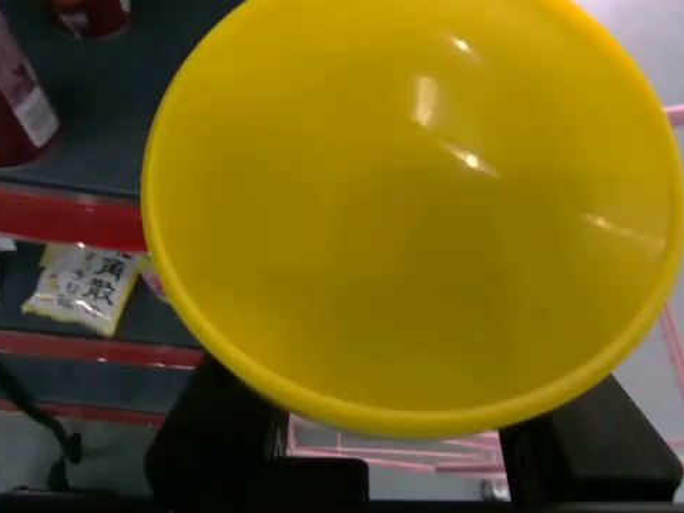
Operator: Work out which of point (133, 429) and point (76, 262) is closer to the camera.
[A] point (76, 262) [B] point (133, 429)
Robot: A
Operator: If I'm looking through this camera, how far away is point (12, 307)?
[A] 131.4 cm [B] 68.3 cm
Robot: B
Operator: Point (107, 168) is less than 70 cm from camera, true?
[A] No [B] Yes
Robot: B
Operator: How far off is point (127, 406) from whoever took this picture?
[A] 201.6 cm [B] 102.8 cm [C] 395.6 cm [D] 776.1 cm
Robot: B
